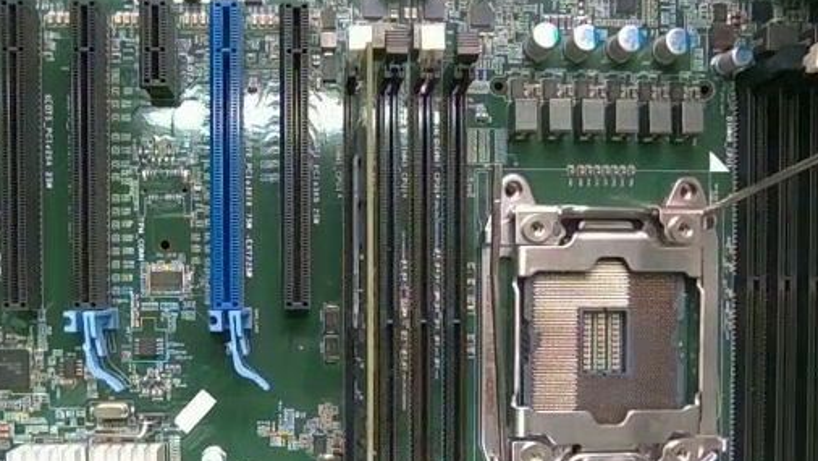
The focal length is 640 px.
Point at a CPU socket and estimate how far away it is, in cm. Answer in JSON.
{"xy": [602, 337], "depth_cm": 19.9}
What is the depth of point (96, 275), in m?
0.189
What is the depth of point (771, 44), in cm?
19.7
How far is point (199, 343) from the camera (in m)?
0.196
